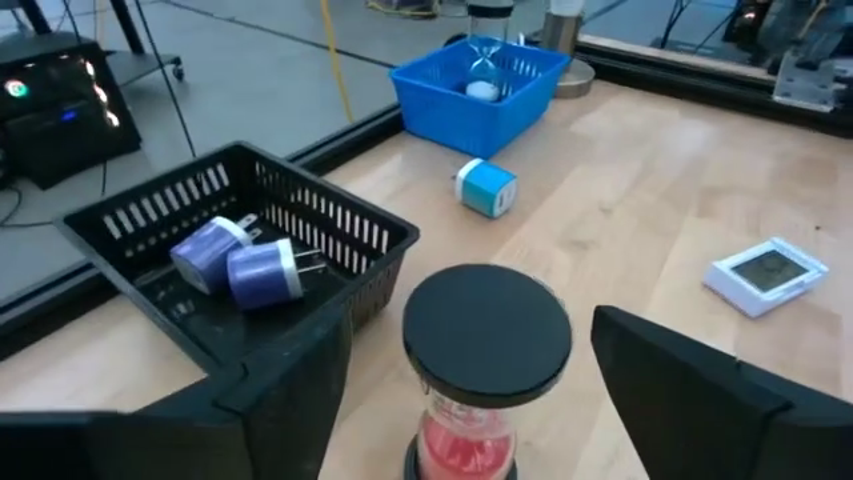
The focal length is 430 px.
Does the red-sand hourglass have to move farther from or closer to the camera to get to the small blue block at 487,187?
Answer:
farther
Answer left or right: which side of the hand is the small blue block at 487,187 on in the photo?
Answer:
right
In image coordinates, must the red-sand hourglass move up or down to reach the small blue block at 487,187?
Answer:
up
